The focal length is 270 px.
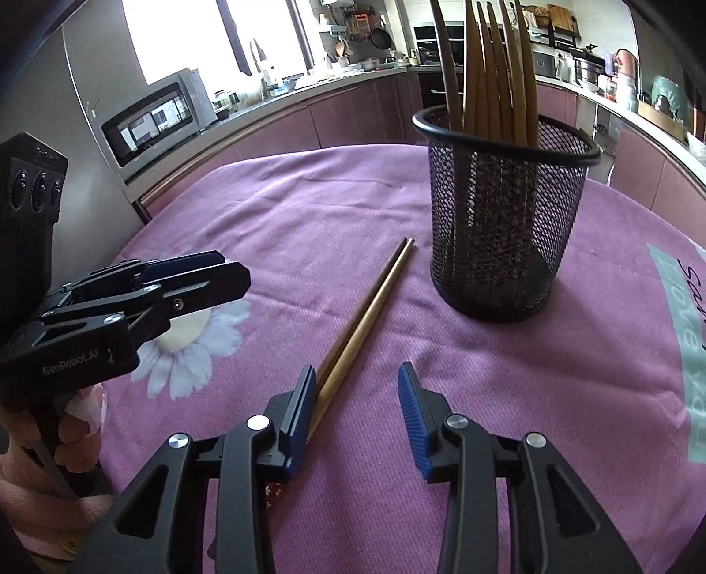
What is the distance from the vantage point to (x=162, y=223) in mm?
334

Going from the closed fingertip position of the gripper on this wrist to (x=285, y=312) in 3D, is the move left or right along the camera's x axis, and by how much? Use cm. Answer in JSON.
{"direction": "left", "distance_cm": 4.4}

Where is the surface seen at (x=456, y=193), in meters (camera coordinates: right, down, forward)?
(0.041, -0.045, 0.097)

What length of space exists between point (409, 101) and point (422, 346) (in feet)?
7.304

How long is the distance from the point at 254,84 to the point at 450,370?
156.5 cm

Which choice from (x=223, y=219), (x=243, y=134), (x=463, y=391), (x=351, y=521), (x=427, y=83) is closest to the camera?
(x=351, y=521)

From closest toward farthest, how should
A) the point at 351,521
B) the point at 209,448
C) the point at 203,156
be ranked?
the point at 209,448, the point at 351,521, the point at 203,156

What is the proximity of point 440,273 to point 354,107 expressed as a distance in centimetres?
130.8

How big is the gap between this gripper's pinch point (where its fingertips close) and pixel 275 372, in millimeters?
45

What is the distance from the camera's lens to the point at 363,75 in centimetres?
101.7

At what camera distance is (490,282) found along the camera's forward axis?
116 mm

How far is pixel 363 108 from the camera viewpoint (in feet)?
3.708

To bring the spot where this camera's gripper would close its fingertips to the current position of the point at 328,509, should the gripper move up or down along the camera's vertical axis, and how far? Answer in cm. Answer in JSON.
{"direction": "down", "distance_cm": 5.0}

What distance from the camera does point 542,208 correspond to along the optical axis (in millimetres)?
78

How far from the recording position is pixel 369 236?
7.73 inches

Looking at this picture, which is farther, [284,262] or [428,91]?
[428,91]

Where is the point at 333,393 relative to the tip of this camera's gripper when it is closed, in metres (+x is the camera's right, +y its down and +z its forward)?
(-0.011, 0.005, -0.006)

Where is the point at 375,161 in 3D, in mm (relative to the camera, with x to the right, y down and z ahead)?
(23, -158, 269)

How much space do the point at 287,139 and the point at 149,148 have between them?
458mm

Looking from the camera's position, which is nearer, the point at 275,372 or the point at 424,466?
the point at 424,466

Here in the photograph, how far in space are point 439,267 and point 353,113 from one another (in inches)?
51.05

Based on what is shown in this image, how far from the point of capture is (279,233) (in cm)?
22.5

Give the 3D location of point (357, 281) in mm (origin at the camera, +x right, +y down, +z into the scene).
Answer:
(2, -15, 169)

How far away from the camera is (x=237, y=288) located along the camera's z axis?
0.118 m

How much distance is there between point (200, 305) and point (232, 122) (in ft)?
2.414

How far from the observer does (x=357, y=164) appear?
0.901 feet

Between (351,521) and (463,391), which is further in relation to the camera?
(463,391)
